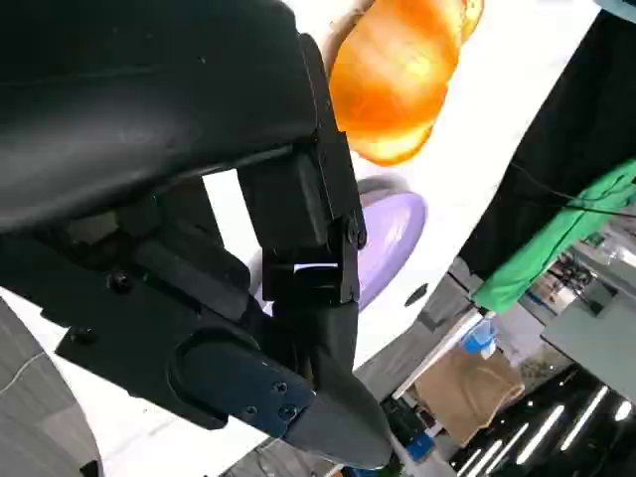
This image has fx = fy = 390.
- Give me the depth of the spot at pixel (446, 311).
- 1134 mm
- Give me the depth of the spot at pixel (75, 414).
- 1551 mm
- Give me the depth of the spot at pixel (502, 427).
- 5699 mm
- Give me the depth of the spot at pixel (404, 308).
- 691 mm
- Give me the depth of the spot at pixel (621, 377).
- 1011 mm
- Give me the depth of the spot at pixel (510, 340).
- 6322 mm
